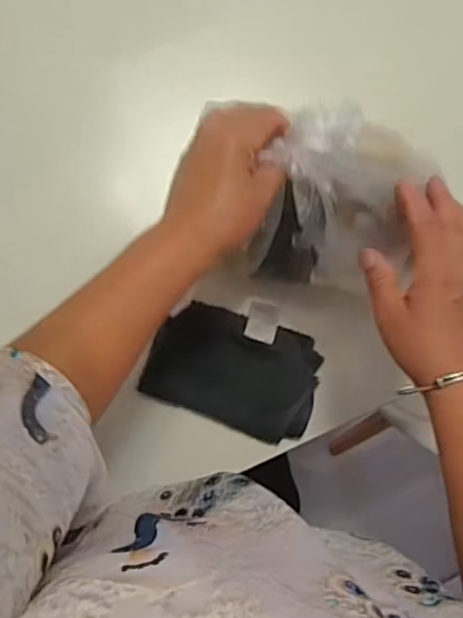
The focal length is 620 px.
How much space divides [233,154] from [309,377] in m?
0.249

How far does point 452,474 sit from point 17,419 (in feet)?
0.936

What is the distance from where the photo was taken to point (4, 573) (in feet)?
0.861

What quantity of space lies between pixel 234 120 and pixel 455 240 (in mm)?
179

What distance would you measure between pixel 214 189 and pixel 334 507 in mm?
1061

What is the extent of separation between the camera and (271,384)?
1.950 feet

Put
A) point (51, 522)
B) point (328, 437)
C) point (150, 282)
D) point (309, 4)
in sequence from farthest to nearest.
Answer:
point (328, 437)
point (309, 4)
point (150, 282)
point (51, 522)

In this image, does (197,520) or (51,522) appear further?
(197,520)

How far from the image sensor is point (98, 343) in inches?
15.17

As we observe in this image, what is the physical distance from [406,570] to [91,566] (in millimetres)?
207

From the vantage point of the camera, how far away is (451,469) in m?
0.418

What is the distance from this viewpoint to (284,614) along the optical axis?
256 millimetres

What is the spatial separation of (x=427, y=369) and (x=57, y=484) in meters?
0.256

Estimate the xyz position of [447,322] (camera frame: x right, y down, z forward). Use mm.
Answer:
(148, 11, 427)

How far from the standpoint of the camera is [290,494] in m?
1.076

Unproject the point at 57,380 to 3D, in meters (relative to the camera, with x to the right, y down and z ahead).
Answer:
(-0.099, 0.042, 0.356)

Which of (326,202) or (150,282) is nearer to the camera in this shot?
(150,282)

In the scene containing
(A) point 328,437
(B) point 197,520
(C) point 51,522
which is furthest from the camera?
(A) point 328,437

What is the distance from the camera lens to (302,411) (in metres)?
0.587

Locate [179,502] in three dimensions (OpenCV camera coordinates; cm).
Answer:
(-3.4, 12.6, 39.4)

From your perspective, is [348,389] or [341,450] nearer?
[348,389]

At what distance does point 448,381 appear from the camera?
16.58 inches

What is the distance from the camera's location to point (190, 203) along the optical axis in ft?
1.393
